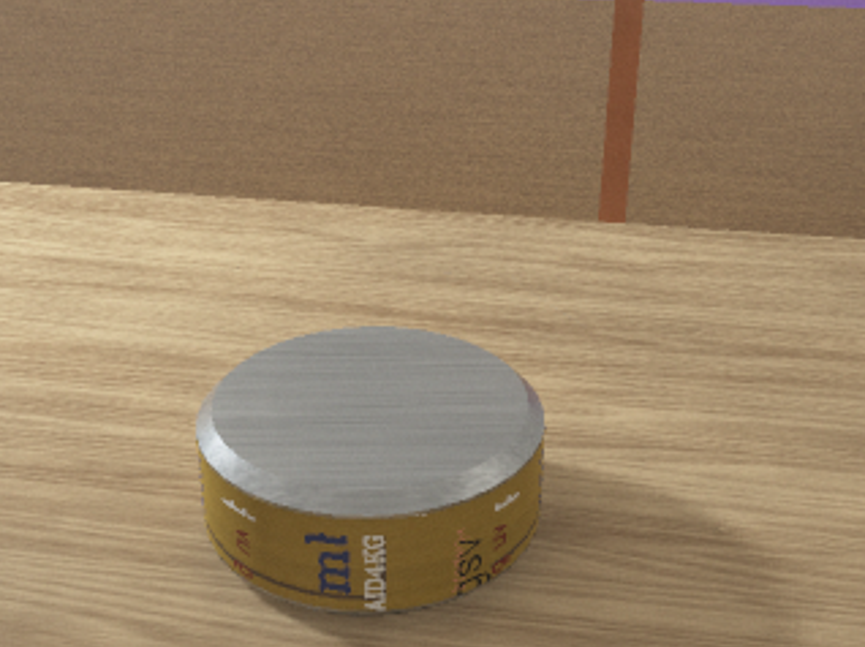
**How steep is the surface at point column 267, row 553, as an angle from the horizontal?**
about 90°

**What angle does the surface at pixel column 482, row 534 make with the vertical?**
about 0°

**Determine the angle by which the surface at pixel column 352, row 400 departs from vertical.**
about 90°

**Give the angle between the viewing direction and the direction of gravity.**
about 63°

